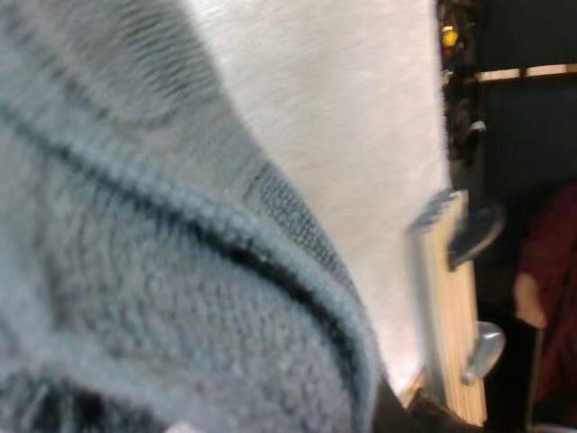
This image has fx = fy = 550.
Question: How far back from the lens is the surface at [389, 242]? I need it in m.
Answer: 0.351 meters.

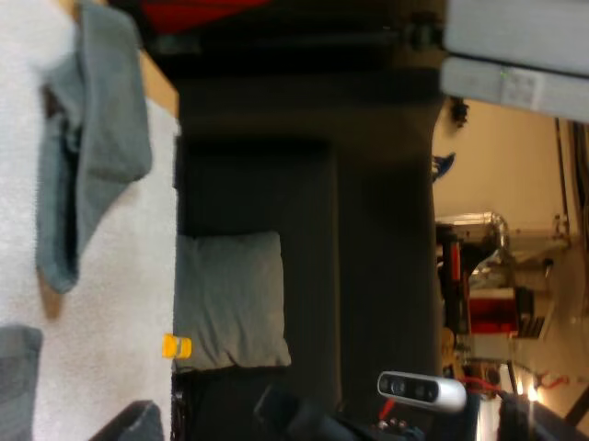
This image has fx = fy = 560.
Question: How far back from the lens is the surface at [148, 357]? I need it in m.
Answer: 0.593 meters.

